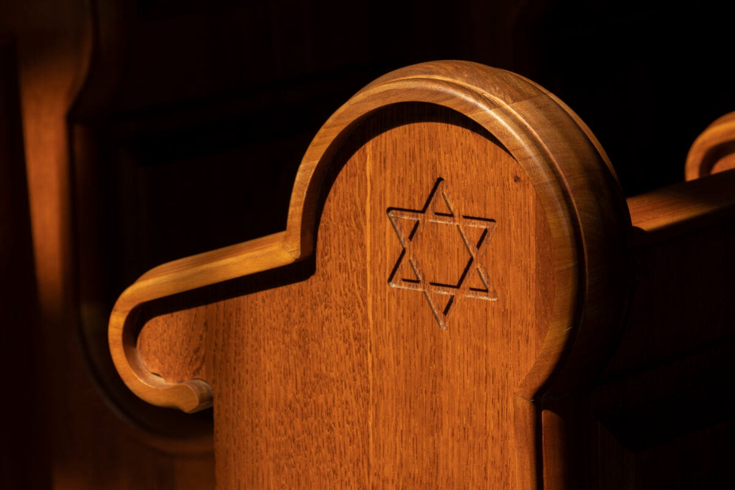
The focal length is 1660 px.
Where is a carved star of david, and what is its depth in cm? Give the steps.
Position in the image: (415, 228)
Endpoints: (429, 195), (446, 327)
Size in the image = √((446 - 429)² + (327 - 195)²) = 133 px
Real size ≈ 10.0 cm
Depth = focal length × real size / size in the image = 1660 × 10.0 / 133 = 124.8 cm
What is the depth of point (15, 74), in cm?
173.0
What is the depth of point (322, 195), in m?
1.320
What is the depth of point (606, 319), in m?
1.181
